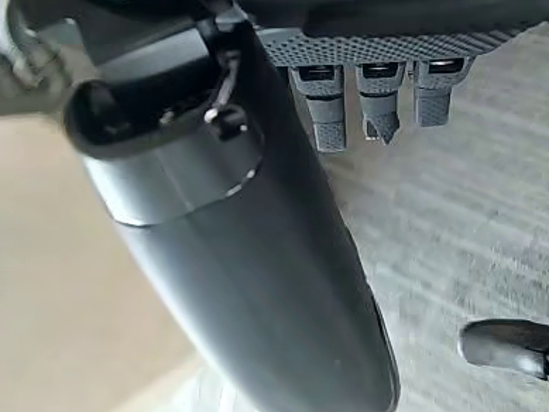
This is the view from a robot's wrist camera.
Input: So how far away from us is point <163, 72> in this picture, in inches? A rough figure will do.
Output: 3 inches
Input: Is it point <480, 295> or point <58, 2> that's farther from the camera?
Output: point <480, 295>
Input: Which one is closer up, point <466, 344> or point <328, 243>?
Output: point <328, 243>
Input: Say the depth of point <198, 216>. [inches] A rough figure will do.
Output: 3 inches
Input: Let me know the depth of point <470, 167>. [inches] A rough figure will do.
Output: 24 inches
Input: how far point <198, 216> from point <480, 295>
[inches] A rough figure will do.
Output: 27 inches
